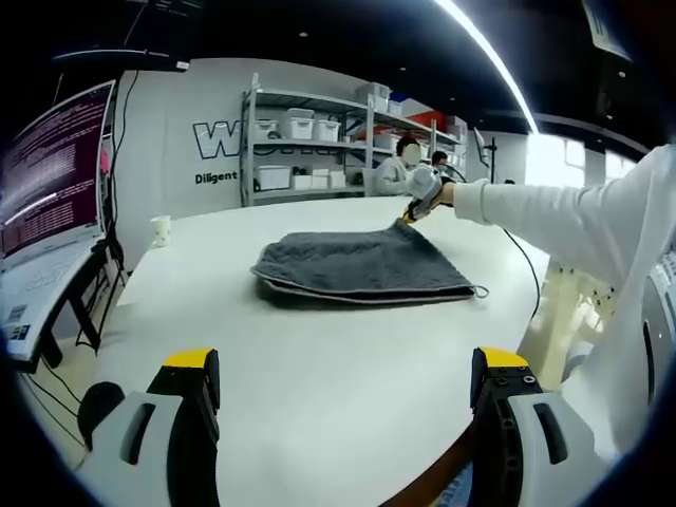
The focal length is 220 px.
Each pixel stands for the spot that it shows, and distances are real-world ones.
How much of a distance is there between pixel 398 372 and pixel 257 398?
5.50 inches

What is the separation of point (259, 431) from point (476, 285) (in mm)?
395

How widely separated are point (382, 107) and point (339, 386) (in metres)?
3.32

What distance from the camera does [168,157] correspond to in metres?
1.78

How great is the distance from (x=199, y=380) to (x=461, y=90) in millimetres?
4663

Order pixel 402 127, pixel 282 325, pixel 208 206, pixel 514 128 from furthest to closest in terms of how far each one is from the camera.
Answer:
pixel 514 128
pixel 402 127
pixel 208 206
pixel 282 325

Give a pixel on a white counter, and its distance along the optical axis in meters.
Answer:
(317, 350), 0.228 meters

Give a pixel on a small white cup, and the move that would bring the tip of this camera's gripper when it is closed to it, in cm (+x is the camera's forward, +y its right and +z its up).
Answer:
(161, 229), offset (36.5, -52.2, 11.9)

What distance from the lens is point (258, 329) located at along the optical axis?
0.831 ft

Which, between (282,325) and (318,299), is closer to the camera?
(282,325)

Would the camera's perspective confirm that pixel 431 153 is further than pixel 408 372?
Yes

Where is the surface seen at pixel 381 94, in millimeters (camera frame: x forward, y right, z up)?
(2528, 560, 2229)

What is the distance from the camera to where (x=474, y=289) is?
33.9 centimetres

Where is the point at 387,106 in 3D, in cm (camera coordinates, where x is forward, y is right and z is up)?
(264.9, 64.5, 210.1)

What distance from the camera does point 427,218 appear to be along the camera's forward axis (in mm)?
929

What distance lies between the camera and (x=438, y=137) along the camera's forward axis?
360.7 centimetres

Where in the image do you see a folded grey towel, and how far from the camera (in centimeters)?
(359, 269), 38.2 centimeters

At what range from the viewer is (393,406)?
16.0cm

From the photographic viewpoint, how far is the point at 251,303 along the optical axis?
303 mm

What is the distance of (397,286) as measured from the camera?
32.6 centimetres
